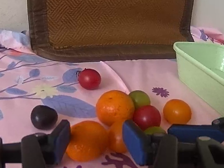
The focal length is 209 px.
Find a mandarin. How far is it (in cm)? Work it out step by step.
Location: (87, 140)
Endpoints: (84, 161), (93, 120)
Size in pixels = √((93 - 84)² + (161 - 120)²) = 42 px
Actual size ≈ 3.5 cm
Depth = focal length × actual size / size in pixels = 209 × 3.5 / 42 = 17.4 cm
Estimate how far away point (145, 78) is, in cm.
31.8
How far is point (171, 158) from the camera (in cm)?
7.8
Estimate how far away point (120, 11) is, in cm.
42.2
